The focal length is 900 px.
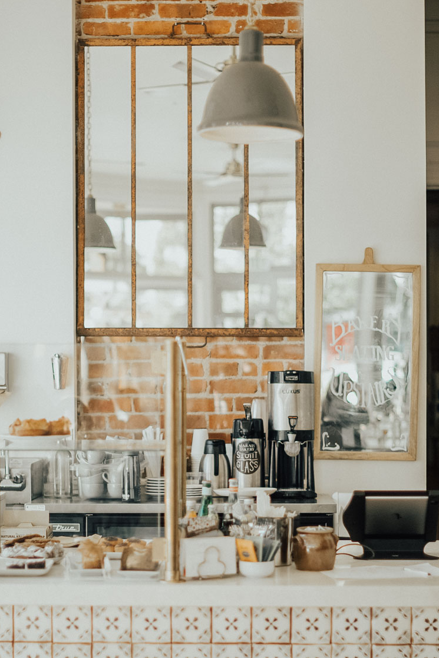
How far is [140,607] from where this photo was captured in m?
2.48

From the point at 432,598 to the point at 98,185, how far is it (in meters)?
2.78

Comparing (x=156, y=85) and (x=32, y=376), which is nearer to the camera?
(x=32, y=376)

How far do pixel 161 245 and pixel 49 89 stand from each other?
0.93 m

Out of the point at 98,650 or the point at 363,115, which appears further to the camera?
the point at 363,115

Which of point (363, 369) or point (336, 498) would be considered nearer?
point (336, 498)

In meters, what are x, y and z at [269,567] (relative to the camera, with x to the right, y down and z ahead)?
(0.14, 0.69, 2.55)

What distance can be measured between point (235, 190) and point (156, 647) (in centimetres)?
259

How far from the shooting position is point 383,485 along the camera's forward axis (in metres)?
4.35

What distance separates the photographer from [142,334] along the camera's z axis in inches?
178

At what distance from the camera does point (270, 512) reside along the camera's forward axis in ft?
8.84

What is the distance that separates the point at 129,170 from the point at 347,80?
114cm

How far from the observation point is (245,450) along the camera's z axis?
3.93m

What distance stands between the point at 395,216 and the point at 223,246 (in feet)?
2.77

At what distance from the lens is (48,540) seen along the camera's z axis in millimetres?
2813

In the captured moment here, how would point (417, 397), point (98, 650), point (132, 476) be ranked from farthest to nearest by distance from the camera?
point (417, 397)
point (132, 476)
point (98, 650)

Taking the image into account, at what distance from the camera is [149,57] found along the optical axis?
4551 millimetres

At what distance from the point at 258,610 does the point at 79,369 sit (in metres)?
0.89

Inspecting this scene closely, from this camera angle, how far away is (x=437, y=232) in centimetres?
870

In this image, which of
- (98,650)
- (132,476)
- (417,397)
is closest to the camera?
(98,650)

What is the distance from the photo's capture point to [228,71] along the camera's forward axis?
2705 millimetres

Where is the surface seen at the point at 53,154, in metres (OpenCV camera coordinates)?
(-0.81, -0.85, 4.44)

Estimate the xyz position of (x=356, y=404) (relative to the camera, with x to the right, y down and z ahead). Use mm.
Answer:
(662, 367, 4358)
